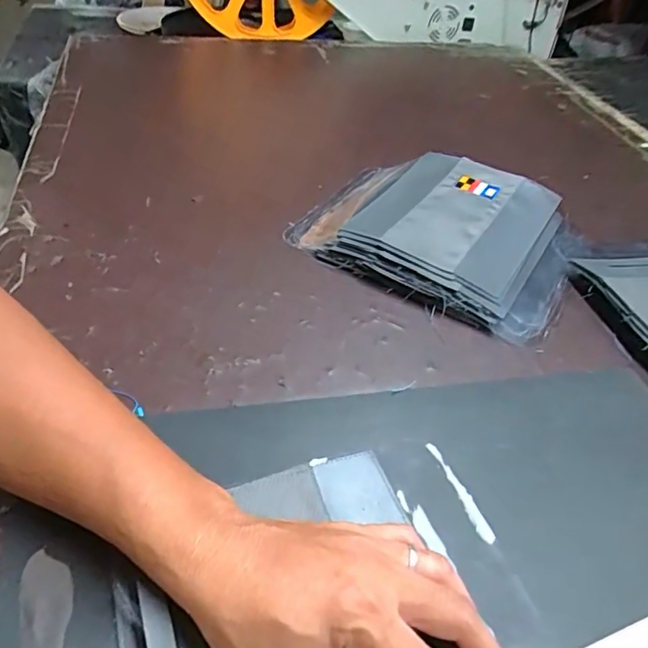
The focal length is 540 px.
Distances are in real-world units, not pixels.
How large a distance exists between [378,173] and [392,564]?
52.7 cm

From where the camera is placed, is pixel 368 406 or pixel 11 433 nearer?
pixel 11 433

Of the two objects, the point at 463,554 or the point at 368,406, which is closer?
the point at 463,554

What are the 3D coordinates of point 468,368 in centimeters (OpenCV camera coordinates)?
(12.2, 3.7, 45.2)

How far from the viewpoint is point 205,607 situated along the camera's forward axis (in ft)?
0.829

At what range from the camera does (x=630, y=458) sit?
39.4 centimetres

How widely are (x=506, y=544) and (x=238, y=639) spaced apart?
179 millimetres

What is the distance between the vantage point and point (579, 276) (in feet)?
1.803

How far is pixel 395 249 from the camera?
53.0 cm

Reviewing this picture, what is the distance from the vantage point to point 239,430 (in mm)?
378

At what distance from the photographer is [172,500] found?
27.5cm

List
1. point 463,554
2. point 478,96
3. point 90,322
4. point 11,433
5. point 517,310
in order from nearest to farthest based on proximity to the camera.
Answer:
point 11,433, point 463,554, point 90,322, point 517,310, point 478,96

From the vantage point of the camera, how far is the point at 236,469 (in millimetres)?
352

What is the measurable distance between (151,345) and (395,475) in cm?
21.9

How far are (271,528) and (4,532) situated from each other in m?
0.164

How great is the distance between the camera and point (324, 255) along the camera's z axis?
0.547 metres

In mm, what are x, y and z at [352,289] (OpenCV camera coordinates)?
(28, -34, 522)

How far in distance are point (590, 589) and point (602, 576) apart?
1.2 cm

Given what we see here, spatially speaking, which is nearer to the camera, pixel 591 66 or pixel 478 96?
pixel 478 96

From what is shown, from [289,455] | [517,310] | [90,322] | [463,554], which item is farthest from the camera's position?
[517,310]

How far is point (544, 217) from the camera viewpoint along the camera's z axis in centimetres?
61.5

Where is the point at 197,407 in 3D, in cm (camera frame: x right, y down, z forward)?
(-9.3, 6.1, 39.5)

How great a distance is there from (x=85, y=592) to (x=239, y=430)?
0.432 ft
